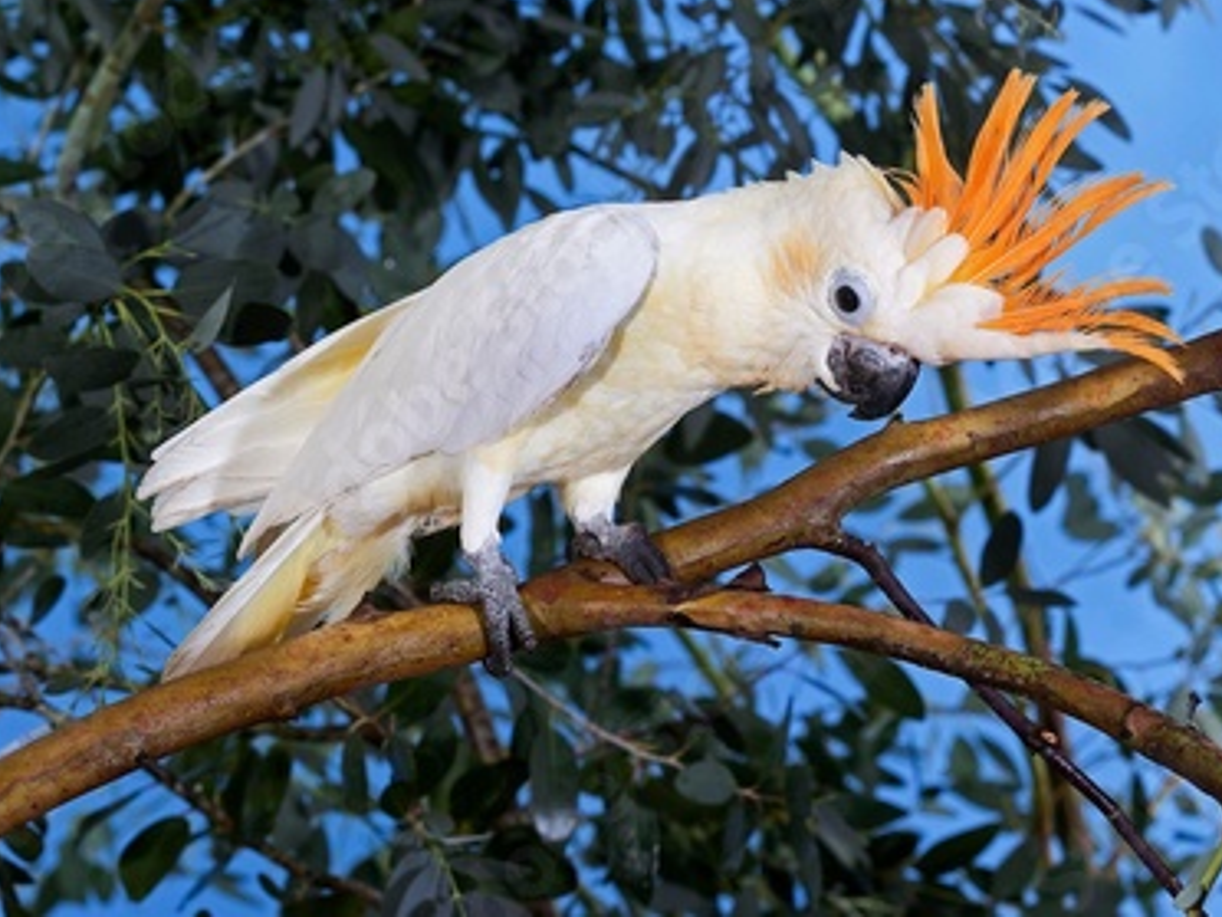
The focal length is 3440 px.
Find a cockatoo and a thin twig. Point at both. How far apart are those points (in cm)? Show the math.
Cockatoo: at (635, 359), depth: about 114.5 cm
Thin twig: at (1006, 708), depth: about 105.4 cm
Offset in the image plane: about 15.4 cm
Depth offset = 114.5 - 105.4 = 9.1 cm
Total distance = sqrt(offset in the image plane^2 + depth offset^2) = sqrt(15.4^2 + 9.1^2) = 17.9 cm
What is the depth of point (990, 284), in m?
1.060
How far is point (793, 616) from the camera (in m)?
1.026
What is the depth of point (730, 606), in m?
1.037
